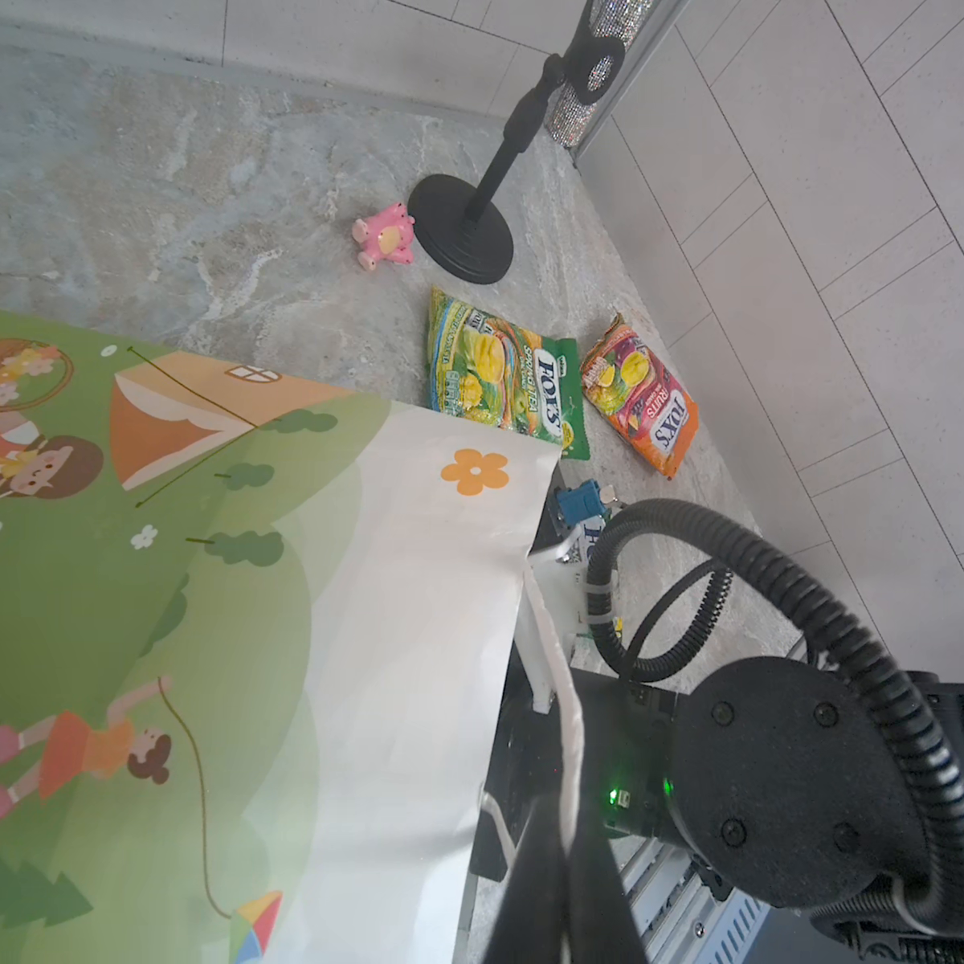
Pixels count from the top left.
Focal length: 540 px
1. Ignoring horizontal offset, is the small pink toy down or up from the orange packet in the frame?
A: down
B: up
B
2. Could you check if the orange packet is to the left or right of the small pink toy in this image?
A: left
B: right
B
